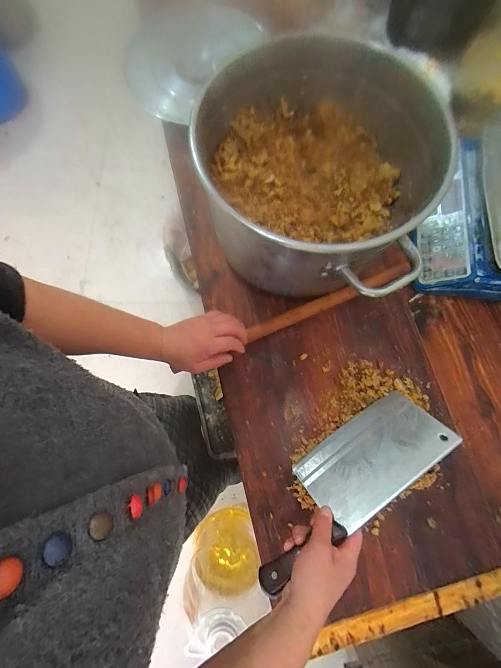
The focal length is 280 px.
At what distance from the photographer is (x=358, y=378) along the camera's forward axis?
0.50m

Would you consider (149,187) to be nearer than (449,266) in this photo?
No

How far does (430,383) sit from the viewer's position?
50.3 cm

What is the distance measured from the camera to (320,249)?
33.2 centimetres

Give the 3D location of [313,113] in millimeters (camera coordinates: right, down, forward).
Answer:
(110, -384, 487)

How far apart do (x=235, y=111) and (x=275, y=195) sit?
0.503 feet

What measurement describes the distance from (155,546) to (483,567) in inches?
20.84

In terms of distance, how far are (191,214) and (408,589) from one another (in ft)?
2.41

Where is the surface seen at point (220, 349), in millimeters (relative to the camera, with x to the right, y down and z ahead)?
(-43, 22, 406)

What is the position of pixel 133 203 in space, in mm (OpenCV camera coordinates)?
(-513, -571, 1226)

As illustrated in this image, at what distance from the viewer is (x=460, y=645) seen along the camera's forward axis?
2.771ft

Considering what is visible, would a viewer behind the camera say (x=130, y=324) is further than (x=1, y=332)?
Yes

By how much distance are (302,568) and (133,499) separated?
235 mm

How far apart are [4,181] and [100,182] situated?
389 millimetres

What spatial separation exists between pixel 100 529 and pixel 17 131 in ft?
5.29

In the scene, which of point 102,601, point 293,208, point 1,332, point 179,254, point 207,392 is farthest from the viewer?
point 179,254

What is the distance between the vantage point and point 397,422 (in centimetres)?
43.2

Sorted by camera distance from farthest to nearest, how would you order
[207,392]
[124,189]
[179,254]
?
[124,189]
[179,254]
[207,392]

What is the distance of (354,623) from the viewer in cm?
41.4

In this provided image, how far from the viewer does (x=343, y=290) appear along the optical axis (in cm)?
50.9

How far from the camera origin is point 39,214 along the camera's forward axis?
118.8 centimetres

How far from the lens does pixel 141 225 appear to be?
3.993 ft

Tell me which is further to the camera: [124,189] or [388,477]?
[124,189]
